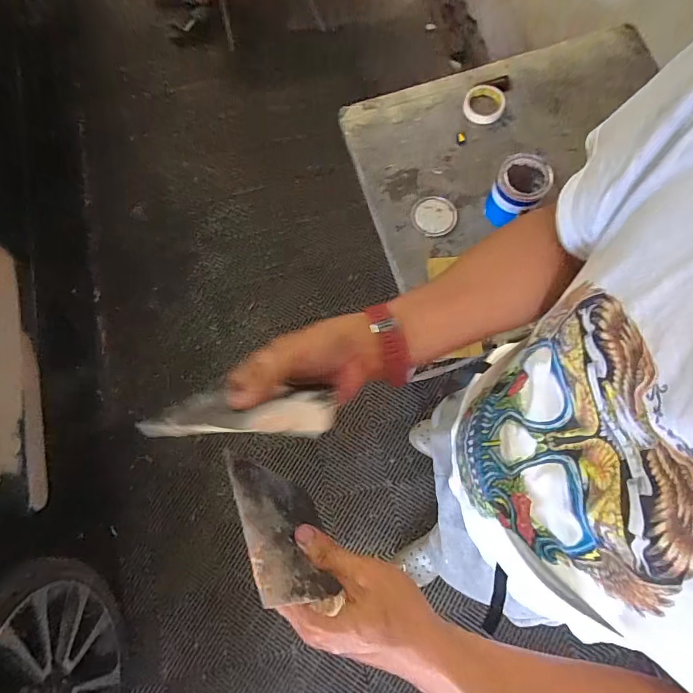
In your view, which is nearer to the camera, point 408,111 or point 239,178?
point 408,111

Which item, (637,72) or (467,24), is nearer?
(637,72)

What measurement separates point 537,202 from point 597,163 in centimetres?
59.1

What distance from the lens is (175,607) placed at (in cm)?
138.2

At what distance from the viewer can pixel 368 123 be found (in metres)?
1.039

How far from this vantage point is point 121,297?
167.6 centimetres

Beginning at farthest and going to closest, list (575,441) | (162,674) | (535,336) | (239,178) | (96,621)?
(239,178) → (162,674) → (96,621) → (535,336) → (575,441)

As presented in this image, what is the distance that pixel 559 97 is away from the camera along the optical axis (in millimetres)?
1010

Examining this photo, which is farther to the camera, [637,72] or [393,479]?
[393,479]

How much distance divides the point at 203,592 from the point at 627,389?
1545 millimetres

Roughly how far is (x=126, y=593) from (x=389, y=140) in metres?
1.492

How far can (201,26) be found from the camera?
171.7 centimetres

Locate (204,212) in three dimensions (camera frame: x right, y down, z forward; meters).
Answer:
(-0.559, -0.529, 1.701)

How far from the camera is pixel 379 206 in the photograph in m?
0.982

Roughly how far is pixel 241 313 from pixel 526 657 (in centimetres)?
144.5

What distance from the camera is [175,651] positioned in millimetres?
1357

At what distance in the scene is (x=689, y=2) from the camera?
3.666ft

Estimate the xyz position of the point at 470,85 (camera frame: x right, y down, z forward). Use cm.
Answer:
(29.9, -63.1, 105.0)

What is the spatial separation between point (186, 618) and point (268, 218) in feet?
4.689

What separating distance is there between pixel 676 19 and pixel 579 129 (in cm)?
52.3

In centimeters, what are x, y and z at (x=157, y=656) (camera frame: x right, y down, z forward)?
(-59.1, 96.9, 134.2)

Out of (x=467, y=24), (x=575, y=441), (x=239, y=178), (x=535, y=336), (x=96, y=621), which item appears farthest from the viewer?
(x=467, y=24)

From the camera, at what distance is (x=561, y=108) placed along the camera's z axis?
1009mm
